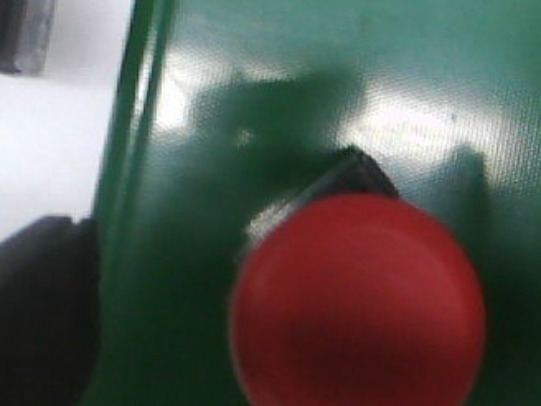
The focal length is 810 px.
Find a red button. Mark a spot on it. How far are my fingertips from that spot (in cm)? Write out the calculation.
Where the fingertips would meet: at (379, 315), depth: about 11.6 cm
Red button: at (357, 306), depth: about 11.7 cm
Forward = object depth - fingertip depth = 11.7 - 11.6 = 0.1 cm
Right of the fingertips: about -0.3 cm
Down from the fingertips: about -0.1 cm
Total distance = sqrt(forward^2 + right^2 + down^2) = sqrt(0.1^2 + (-0.3)^2 + (-0.1)^2) = 0.3 cm
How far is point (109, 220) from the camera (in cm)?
19.0
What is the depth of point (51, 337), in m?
0.103
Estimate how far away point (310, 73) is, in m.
0.194
